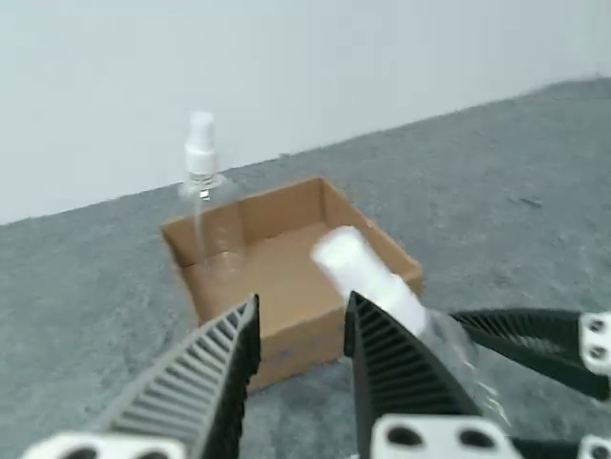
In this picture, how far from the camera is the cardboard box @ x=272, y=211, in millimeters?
The depth is 442 millimeters.
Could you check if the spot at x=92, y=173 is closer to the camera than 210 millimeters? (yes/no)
No.
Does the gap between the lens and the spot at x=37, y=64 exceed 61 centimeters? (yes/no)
No.
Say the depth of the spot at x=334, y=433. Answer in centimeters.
28.9 centimeters, roughly.
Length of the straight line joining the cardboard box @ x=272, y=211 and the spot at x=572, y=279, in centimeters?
Roughly 28.7 centimeters in a straight line.
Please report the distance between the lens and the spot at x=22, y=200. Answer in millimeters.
It's about 505 millimeters away.
